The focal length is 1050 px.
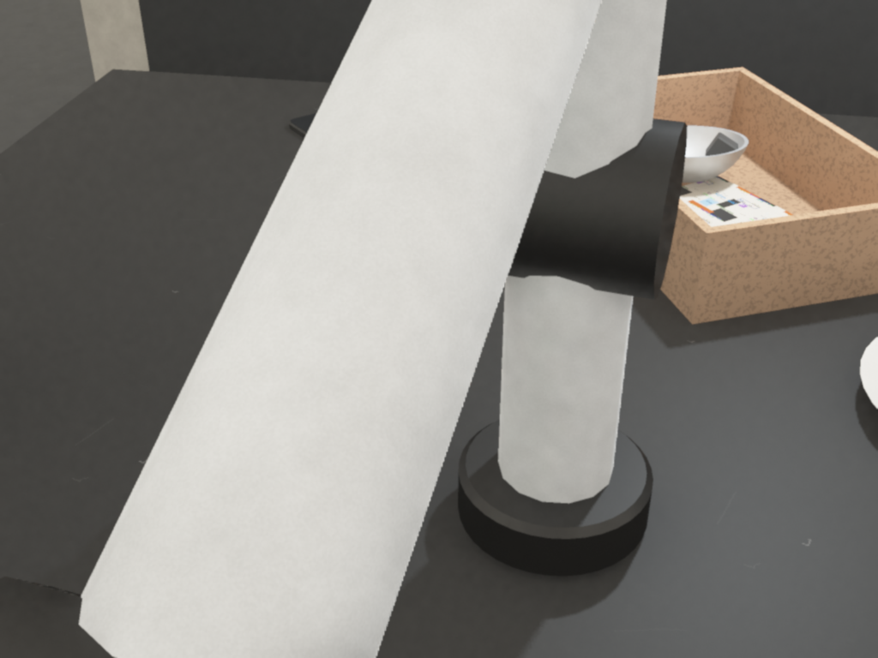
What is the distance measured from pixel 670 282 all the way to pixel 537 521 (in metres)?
0.307

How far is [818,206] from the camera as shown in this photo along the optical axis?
917 mm

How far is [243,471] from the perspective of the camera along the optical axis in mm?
209

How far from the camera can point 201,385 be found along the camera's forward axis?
227mm

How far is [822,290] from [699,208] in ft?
0.413

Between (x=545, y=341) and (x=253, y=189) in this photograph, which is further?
(x=253, y=189)

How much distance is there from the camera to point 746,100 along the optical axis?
1002mm

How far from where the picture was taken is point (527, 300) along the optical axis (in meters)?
0.496

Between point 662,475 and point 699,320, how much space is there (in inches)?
7.00

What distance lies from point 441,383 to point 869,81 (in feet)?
3.687

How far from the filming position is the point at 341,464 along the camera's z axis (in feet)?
0.699

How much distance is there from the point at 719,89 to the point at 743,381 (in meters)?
0.410

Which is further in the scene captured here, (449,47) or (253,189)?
(253,189)

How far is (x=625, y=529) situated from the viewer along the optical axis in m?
0.550

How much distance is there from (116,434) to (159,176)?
0.392 m

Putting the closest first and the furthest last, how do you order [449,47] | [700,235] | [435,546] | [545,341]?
[449,47] < [545,341] < [435,546] < [700,235]

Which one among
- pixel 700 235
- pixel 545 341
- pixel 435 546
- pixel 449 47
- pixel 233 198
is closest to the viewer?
pixel 449 47

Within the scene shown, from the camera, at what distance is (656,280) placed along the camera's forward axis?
0.468 metres

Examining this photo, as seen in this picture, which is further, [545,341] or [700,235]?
[700,235]

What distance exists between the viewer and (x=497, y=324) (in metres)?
0.766

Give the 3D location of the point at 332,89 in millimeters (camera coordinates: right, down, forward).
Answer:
(-28, -64, 277)

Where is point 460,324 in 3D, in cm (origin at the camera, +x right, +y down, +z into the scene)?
(0.5, -0.1, 24.1)

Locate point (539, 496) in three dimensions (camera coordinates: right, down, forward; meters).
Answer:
(0.053, 0.089, 0.554)
